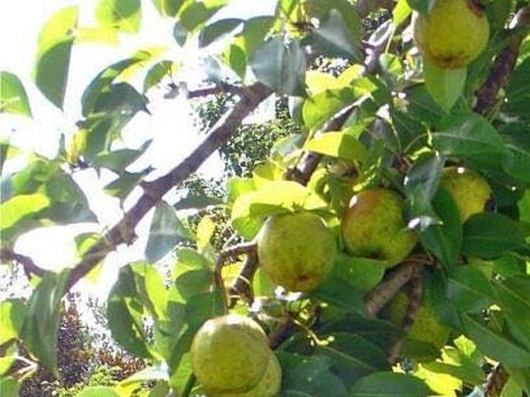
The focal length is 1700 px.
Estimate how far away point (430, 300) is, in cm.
141.1
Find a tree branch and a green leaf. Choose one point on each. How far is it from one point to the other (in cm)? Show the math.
Tree branch: at (171, 180), depth ≈ 133.7 cm
Green leaf: at (44, 319), depth ≈ 131.4 cm
Gap in the image plane ≈ 14.6 cm
Depth gap = 133.7 − 131.4 = 2.3 cm
Distance = √(gap in the image plane² + depth gap²) = √(14.6² + 2.3²) = 14.8 cm
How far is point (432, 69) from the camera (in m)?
1.376
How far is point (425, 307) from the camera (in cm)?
145.7
